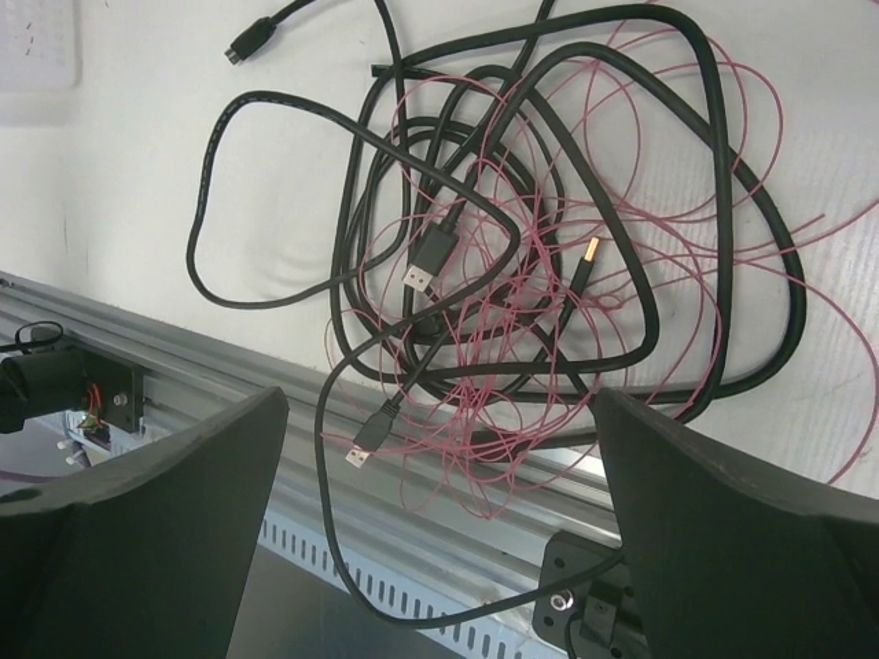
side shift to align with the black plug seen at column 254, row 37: 12.8 centimeters to the left
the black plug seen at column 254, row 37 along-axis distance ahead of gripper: 31.2 centimeters
